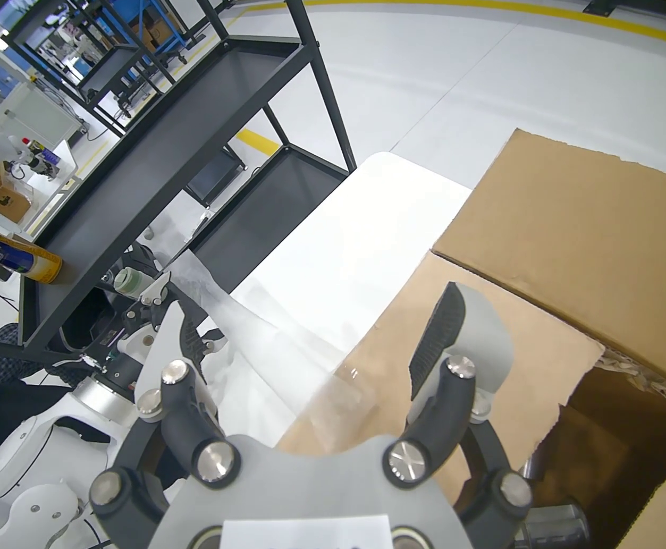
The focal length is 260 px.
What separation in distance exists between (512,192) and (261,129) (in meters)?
1.735

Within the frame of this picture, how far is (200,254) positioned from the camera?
82.7cm

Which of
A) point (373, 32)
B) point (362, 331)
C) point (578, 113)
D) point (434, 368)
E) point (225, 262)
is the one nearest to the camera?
point (434, 368)

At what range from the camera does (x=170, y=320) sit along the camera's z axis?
0.101m

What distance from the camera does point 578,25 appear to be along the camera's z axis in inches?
47.87

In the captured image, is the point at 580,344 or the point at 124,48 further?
the point at 124,48

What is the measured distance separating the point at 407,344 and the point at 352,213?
30.3 cm

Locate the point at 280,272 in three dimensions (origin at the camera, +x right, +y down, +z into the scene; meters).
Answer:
(-0.092, 0.003, 0.449)

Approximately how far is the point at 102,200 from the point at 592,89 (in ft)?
6.134

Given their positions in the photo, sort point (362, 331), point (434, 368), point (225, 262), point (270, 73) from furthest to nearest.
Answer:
point (225, 262) > point (270, 73) > point (362, 331) > point (434, 368)

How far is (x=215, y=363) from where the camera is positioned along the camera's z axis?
42.0 centimetres

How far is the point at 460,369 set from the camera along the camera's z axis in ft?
0.239

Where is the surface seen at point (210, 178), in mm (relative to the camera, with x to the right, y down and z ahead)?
(-701, -535, 1448)

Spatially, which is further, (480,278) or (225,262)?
(225,262)

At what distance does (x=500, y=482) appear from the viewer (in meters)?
0.066

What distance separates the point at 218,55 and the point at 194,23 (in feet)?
10.715

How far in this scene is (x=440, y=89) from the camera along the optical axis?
4.340 ft

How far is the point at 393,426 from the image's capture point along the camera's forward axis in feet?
0.563

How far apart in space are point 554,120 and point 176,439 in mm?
1558

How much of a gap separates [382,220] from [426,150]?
0.975 meters

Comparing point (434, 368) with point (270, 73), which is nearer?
point (434, 368)

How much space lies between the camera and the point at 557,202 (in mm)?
175

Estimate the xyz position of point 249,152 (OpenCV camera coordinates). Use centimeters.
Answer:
(-50.6, -71.9, 152.5)
